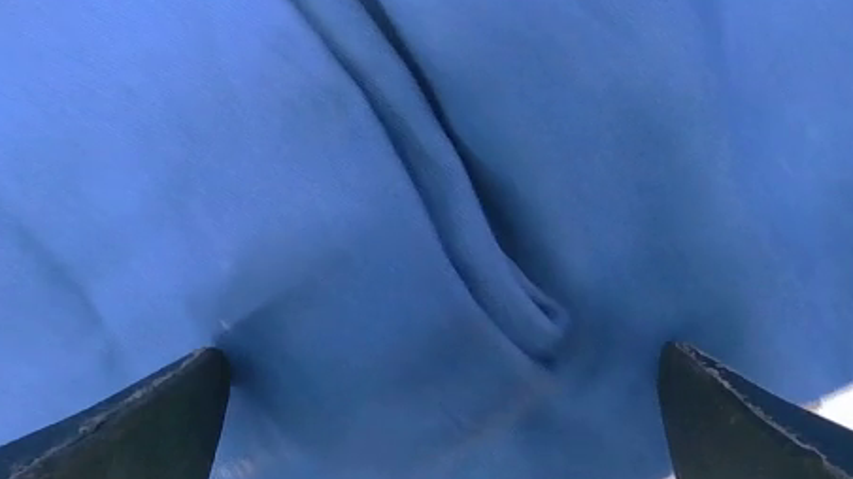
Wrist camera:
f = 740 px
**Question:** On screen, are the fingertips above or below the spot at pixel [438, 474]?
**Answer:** Above.

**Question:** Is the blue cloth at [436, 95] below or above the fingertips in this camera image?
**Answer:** Above.

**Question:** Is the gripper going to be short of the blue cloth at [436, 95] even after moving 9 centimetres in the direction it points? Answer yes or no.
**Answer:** No.

